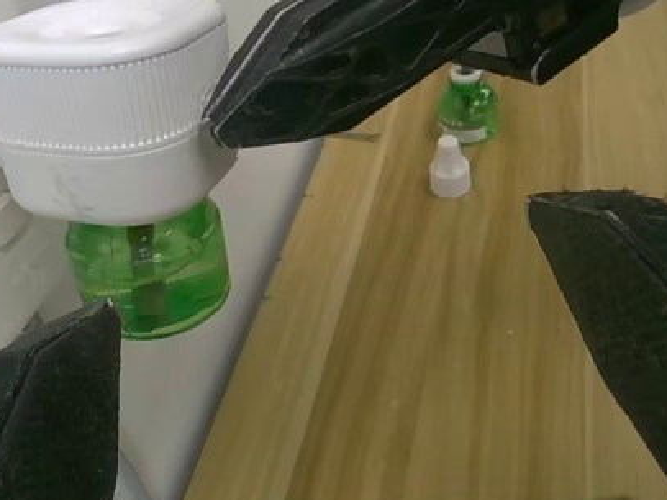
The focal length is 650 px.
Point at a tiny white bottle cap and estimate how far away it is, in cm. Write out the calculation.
Pixel: (449, 169)
Endpoints: (450, 135), (450, 197)
Span in the image = 197 - 135 = 62 px
Real span ≈ 3.6 cm
Distance = focal length * real span / span in the image = 650 * 3.6 / 62 = 37.7 cm
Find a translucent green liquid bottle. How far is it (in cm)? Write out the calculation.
Pixel: (148, 272)
Endpoints: (79, 288), (226, 259)
Span in the image = sqrt((226 - 79)^2 + (288 - 259)^2) = 150 px
Real span ≈ 3.7 cm
Distance = focal length * real span / span in the image = 650 * 3.7 / 150 = 16.0 cm
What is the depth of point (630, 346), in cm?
8.0
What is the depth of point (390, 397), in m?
0.301
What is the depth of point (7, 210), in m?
0.167
